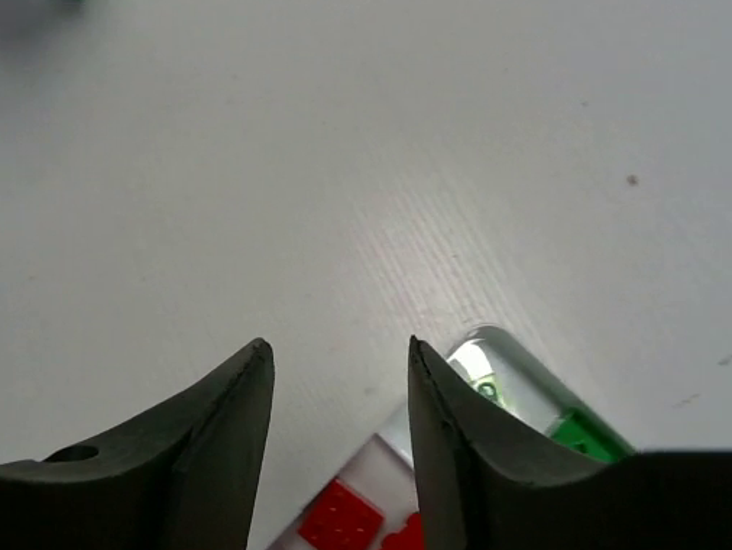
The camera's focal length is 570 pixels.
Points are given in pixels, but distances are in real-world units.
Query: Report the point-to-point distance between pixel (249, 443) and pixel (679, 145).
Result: 32.4 cm.
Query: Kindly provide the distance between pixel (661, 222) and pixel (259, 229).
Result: 23.5 cm.
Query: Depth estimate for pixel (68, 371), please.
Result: 33.0 cm.
